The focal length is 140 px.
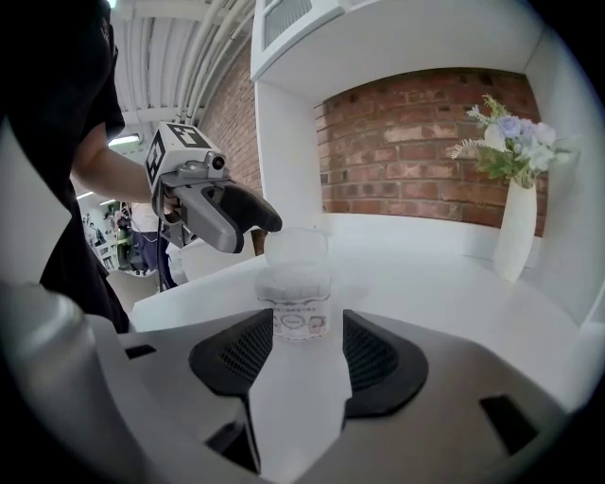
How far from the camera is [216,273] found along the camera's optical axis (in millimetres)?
300

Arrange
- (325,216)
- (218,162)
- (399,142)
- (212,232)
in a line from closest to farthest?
(212,232) → (218,162) → (399,142) → (325,216)

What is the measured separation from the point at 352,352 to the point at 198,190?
0.667 feet

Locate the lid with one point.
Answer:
(295, 249)

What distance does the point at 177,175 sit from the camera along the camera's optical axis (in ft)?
0.385

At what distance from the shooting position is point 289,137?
14.88 inches

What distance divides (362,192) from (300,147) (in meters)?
0.266

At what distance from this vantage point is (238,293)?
0.743 ft

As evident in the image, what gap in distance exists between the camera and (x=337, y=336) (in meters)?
0.137

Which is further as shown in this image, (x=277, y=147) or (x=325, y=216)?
(x=325, y=216)

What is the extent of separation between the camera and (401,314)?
0.150m

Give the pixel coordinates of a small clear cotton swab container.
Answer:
(299, 307)

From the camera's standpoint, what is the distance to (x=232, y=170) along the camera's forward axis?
119.5cm

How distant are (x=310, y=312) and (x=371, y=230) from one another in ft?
1.256

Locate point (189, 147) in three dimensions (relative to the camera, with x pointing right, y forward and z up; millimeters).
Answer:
(-130, 120, 106)

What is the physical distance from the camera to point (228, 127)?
3.492ft

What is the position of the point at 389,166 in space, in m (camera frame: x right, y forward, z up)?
(0.277, 0.393, 0.239)

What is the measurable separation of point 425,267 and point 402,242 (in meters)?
0.143

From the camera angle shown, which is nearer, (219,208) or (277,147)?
(219,208)
